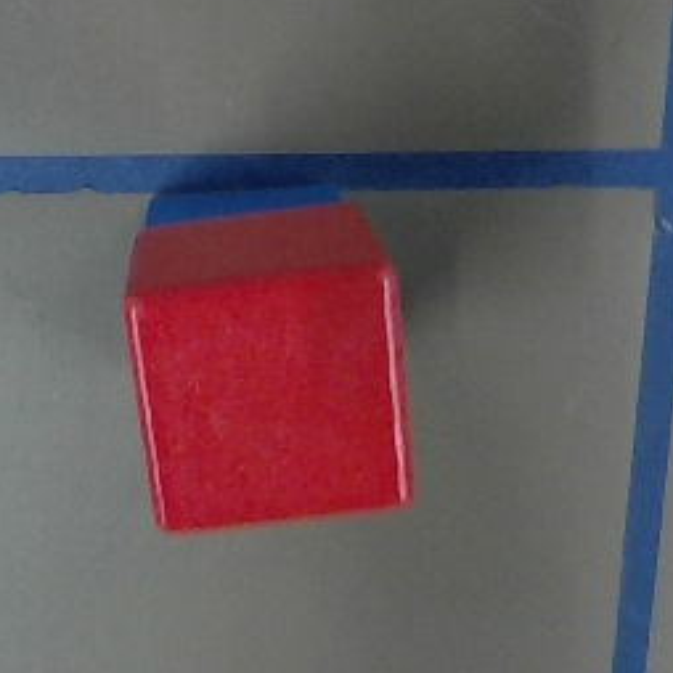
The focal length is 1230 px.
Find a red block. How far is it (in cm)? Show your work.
Position in the image: (263, 319)
Edges: (137, 381), (400, 350)
Size in the image = √((400 − 137)² + (381 − 350)²) = 265 px
Real size ≈ 4.9 cm
Distance from the camera = focal length × real size ÷ size in the image = 1230 × 4.9 ÷ 265 = 22.7 cm
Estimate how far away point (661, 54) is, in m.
0.30
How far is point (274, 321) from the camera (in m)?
0.23
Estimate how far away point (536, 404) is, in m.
0.33
